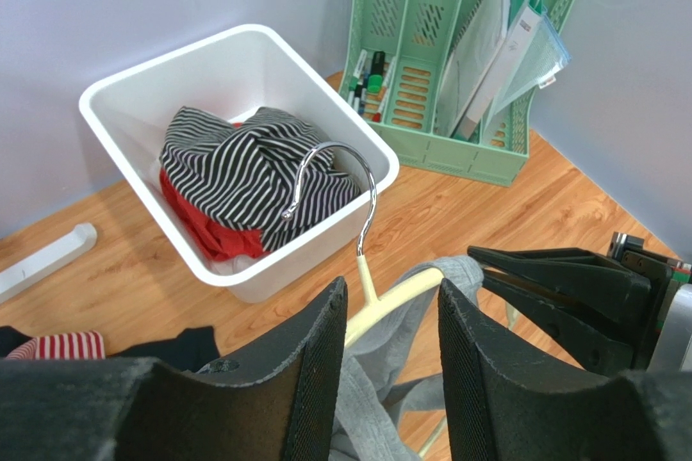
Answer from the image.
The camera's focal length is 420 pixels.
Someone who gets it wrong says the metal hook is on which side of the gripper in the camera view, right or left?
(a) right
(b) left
a

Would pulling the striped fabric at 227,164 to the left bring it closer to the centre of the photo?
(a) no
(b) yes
a

